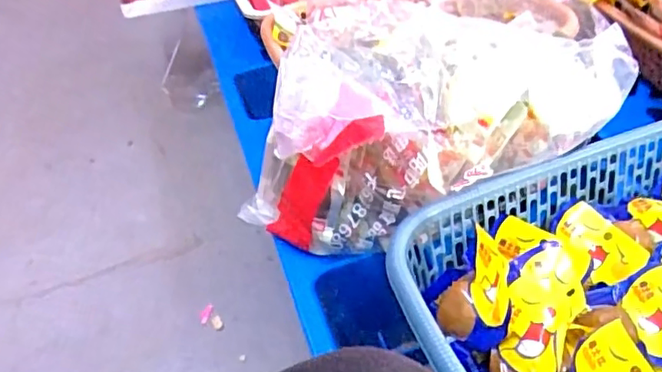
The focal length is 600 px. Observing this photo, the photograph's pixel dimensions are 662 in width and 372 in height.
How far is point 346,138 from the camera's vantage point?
42.3 cm

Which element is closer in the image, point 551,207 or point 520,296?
point 520,296

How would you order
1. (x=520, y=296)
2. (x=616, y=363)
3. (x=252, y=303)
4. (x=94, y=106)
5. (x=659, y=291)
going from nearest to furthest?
(x=616, y=363) → (x=520, y=296) → (x=659, y=291) → (x=252, y=303) → (x=94, y=106)

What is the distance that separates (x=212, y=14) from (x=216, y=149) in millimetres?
268

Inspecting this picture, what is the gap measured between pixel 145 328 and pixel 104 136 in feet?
1.454

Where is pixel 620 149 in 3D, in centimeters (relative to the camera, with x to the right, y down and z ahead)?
(24.1, -3.0, 46.9)

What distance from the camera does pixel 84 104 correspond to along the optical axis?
1.140 meters

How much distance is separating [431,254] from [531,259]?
0.076m

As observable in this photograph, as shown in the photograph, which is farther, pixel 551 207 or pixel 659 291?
pixel 551 207

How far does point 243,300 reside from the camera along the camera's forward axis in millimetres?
689

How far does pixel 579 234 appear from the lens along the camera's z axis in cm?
46.1

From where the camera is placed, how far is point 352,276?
516 millimetres

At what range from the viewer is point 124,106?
1.104 m

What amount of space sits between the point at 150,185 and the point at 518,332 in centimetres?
66.4

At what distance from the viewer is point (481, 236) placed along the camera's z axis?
0.399 metres

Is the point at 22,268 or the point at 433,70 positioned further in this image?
the point at 22,268

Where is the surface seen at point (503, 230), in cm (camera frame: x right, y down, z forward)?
(13.4, 3.5, 44.8)

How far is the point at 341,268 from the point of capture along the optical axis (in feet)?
1.720

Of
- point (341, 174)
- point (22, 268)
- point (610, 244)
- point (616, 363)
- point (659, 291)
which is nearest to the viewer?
point (616, 363)

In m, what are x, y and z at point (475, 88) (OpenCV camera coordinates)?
(0.132, -0.089, 0.531)

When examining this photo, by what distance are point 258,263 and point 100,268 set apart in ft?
0.679

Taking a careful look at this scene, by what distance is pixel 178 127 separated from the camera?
991 millimetres

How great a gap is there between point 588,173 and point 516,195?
69mm
